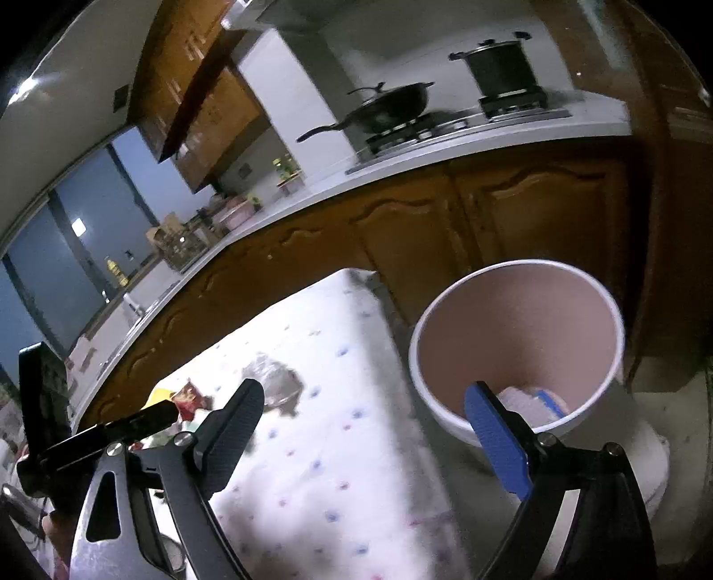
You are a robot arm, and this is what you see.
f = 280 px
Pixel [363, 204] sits 0.798 meters from the camera.
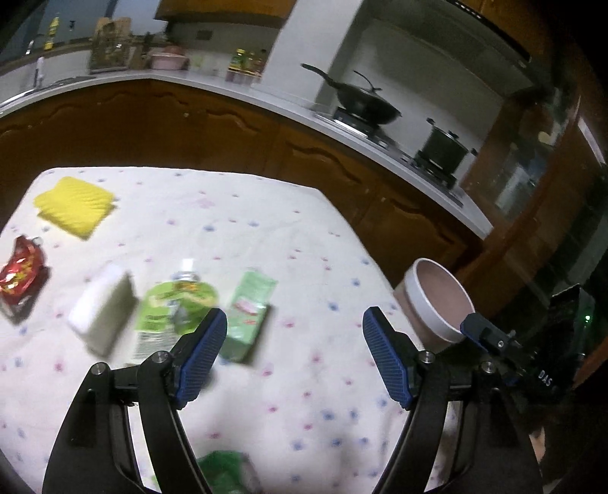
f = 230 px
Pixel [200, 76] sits 1.035 meters from the camera.
